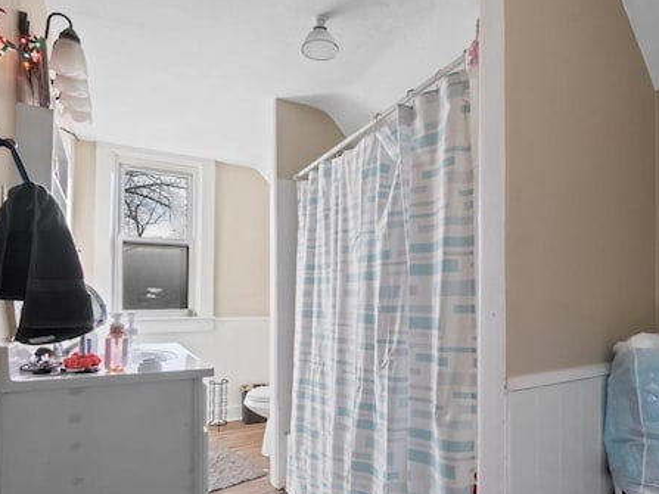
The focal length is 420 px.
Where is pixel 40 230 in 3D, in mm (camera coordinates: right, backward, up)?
(-627, -1000, 32)

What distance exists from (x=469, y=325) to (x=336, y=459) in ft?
3.14

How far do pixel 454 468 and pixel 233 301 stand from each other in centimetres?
278

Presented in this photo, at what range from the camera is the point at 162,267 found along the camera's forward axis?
11.8 feet

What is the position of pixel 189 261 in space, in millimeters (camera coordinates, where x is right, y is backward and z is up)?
(-1150, -3670, -133)

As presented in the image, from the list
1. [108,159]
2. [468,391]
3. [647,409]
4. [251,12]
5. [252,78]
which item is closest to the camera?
[647,409]

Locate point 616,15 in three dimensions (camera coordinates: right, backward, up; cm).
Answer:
(89, -128, 71)

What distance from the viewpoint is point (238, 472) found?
2604mm

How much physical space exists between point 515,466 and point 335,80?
1992mm

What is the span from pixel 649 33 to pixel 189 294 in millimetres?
3368

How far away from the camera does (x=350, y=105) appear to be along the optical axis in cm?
248

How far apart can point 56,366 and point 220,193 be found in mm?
2575

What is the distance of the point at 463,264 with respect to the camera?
1301 mm

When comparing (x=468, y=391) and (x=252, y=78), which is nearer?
(x=468, y=391)

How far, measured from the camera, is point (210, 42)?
2.03m

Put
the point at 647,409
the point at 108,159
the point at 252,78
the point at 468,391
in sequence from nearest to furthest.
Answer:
the point at 647,409 < the point at 468,391 < the point at 252,78 < the point at 108,159

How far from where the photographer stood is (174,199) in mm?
3696

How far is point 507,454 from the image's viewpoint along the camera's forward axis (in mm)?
964

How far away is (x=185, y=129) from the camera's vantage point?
3.09 metres

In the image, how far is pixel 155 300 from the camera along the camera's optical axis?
3548mm

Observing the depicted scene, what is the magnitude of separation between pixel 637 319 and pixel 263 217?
3.12 m

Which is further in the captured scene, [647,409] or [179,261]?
[179,261]

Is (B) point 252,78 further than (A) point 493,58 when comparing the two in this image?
Yes
